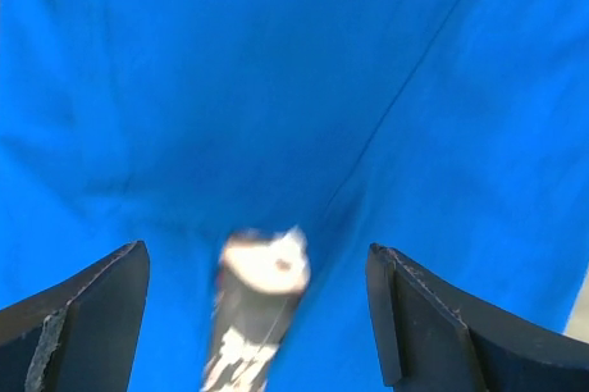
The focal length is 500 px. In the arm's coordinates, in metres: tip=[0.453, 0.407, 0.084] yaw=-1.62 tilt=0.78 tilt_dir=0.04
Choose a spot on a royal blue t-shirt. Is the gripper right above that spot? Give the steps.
Royal blue t-shirt: pixel (278, 58)
Going straight down, the gripper lands at: (272, 228)
Gap right in the image ~ 0.003 m
Gap up in the image ~ 0.066 m
Image right, in the arm's axes = (cos(yaw), sin(yaw)) = (cos(-1.62), sin(-1.62)) = (-0.049, -0.999)
Image up, in the arm's axes = (-sin(yaw), cos(yaw)) = (0.999, -0.049)
Move = gap right * image right + gap up * image up = 0.003 * (-0.049, -0.999) + 0.066 * (0.999, -0.049) = (0.066, -0.006) m
New position = tip + move = (0.453, 0.407) + (0.066, -0.006) = (0.519, 0.401) m
Distance to move = sqrt(0.066**2 + (-0.006)**2) = 0.066 m
Lined up (within 0.02 m)? 0.066 >= 0.02, so no
